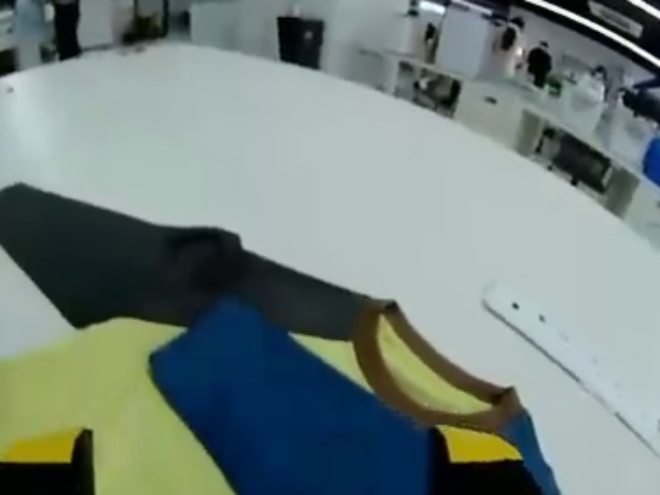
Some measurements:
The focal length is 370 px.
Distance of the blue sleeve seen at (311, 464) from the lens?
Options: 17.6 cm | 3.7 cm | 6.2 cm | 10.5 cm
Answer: 17.6 cm
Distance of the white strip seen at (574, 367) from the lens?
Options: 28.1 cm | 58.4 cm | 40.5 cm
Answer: 28.1 cm
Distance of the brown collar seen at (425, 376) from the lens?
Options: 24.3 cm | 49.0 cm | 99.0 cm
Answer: 24.3 cm
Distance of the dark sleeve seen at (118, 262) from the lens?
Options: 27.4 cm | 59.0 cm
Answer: 27.4 cm
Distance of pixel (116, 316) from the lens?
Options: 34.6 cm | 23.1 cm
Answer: 23.1 cm
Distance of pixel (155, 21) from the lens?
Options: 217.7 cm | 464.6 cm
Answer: 464.6 cm
